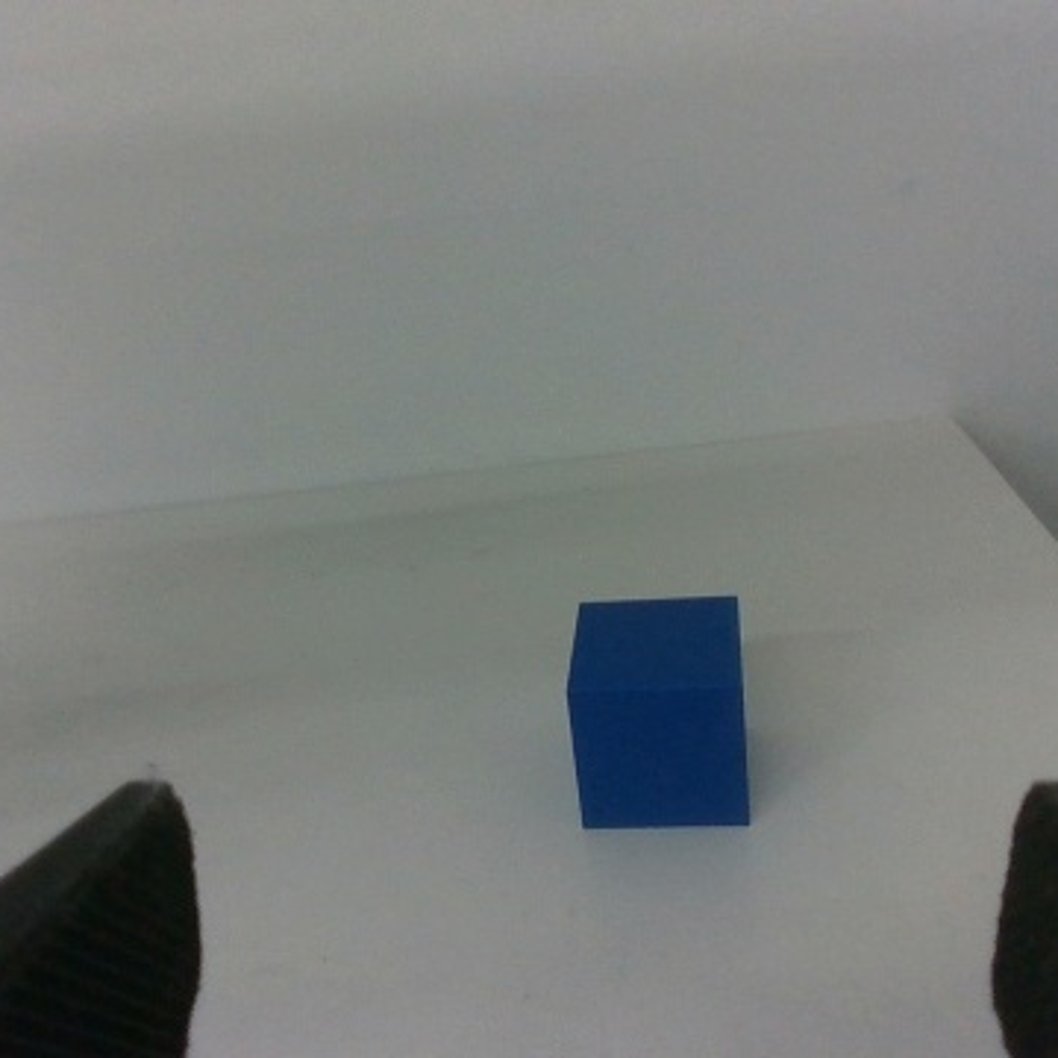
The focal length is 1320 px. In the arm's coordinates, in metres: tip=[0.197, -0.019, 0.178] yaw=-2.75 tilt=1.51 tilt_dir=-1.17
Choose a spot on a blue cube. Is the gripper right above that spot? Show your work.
Blue cube: pixel (659, 715)
Going straight down, the gripper lands: below the image
Gap right in the image ≈ 0.017 m
Gap up in the image ≈ 0.224 m
Image right, in the arm's axes = (cos(yaw), sin(yaw)) = (cos(-2.75), sin(-2.75)) = (-0.924, -0.382)
Image up, in the arm's axes = (-sin(yaw), cos(yaw)) = (0.382, -0.924)
Move = gap right × image right + gap up × image up = 0.017 × (-0.924, -0.382) + 0.224 × (0.382, -0.924) = (0.070, -0.213) m
Target = tip + move = (0.197, -0.019) + (0.070, -0.213) = (0.267, -0.232) m
Distance to move = √(0.070² + (-0.213)²) = 0.224 m
Lined up (within 0.02 m)? 0.224 ≥ 0.02, so no
